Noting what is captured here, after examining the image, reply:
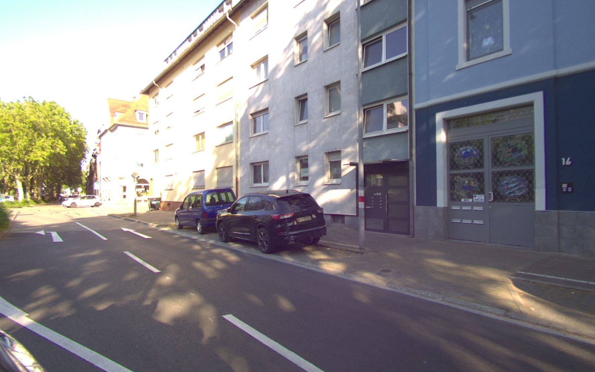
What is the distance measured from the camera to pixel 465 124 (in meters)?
9.95

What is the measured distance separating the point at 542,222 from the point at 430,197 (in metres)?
2.96

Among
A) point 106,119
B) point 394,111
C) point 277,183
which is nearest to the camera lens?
point 394,111

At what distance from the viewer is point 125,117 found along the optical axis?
161 feet

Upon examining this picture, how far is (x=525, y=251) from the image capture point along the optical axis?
825 cm

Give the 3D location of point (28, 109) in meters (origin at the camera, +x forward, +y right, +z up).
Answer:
(44.82, -37.19, 10.27)

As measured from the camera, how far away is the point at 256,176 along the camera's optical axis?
61.4ft

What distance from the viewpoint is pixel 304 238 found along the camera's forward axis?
8.79 m

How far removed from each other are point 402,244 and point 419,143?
3.27m

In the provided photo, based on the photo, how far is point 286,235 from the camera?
8536mm

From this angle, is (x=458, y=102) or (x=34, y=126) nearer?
(x=458, y=102)

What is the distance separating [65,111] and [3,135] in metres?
25.8

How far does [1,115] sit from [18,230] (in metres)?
37.5

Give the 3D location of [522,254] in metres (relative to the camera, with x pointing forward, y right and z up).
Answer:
(7.89, 5.15, -1.53)

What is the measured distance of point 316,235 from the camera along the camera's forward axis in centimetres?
892

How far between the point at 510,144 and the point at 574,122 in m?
1.44

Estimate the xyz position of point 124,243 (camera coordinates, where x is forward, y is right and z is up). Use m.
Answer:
(10.35, -5.46, -1.76)

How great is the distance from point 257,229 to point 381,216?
5.12 m

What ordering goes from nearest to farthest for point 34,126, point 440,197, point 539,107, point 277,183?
1. point 539,107
2. point 440,197
3. point 277,183
4. point 34,126

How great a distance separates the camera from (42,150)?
4331 cm

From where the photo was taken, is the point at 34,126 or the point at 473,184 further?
the point at 34,126

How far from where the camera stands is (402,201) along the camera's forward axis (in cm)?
1159
